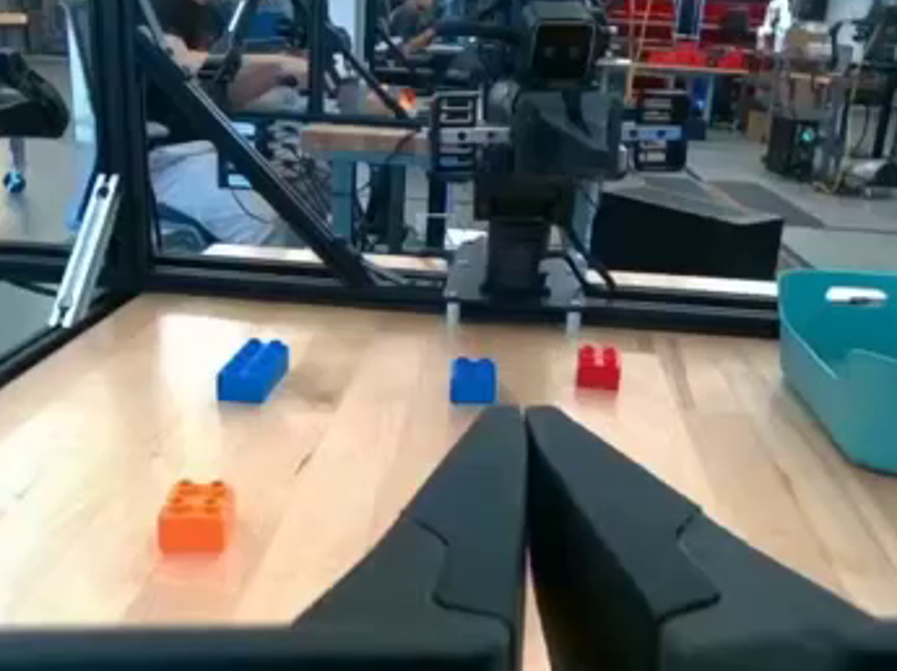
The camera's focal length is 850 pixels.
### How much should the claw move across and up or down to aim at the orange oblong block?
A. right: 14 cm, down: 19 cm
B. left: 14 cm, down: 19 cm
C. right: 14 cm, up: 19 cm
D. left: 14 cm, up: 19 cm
B

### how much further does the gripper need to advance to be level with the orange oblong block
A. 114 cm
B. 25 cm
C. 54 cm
B

